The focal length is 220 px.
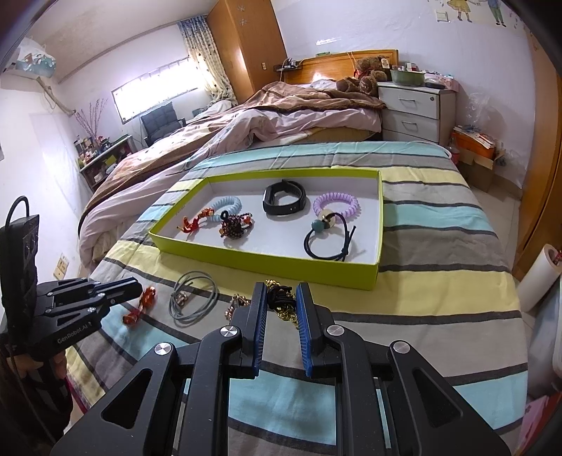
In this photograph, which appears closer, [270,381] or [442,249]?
[270,381]

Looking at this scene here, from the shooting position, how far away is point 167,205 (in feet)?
1.240

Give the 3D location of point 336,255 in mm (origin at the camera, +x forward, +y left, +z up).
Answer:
(193, -53, -18)

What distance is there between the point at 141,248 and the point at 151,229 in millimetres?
57

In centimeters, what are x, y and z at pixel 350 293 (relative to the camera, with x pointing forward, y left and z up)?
(16.7, -5.9, -4.8)

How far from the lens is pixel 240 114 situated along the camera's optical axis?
0.811 metres

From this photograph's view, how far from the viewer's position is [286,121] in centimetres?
92.9

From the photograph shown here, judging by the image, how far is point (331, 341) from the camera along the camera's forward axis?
74mm

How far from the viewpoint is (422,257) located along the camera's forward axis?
0.170 m

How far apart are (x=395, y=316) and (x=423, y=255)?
0.230 ft

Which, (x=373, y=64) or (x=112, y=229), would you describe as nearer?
(x=112, y=229)

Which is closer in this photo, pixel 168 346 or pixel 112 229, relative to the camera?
pixel 168 346

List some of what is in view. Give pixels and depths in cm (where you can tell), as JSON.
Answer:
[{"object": "tray", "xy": [266, 259], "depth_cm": 18.1}, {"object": "bracelet", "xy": [140, 305]}]

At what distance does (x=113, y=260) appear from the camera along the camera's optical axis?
28.2 centimetres

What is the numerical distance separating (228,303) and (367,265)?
0.126 metres

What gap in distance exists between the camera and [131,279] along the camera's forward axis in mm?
185

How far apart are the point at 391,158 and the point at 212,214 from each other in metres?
0.304

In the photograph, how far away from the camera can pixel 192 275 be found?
22.7 centimetres
